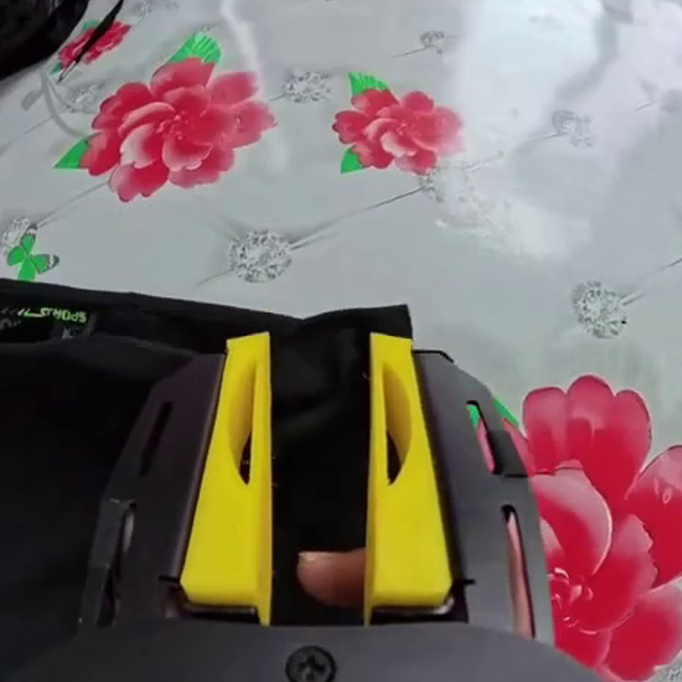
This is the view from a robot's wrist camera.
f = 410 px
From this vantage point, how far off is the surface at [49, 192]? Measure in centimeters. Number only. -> 23.3
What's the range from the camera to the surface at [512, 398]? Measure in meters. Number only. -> 0.187
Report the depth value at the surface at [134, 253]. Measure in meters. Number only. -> 0.215
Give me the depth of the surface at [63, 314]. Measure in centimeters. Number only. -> 19.6
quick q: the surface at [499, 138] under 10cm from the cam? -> nope
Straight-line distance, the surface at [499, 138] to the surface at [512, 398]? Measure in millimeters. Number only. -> 158
